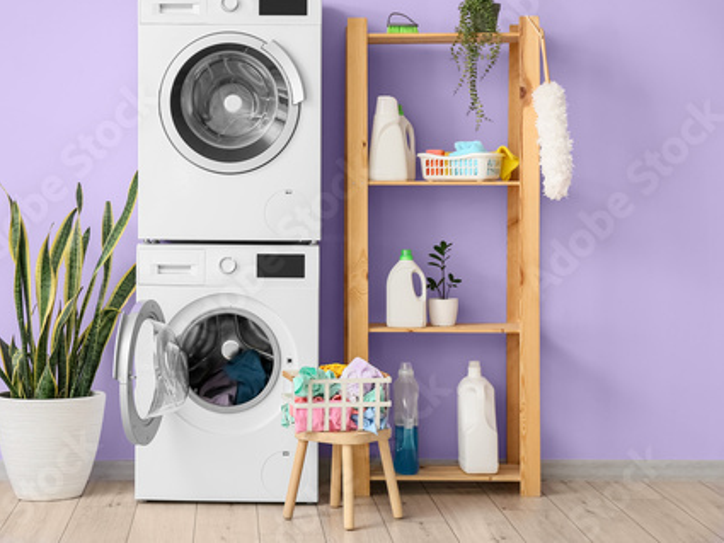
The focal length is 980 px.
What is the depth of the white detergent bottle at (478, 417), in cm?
329.3
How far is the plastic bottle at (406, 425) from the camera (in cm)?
333.4
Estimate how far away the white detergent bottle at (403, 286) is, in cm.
329.7
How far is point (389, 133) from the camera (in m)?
3.320
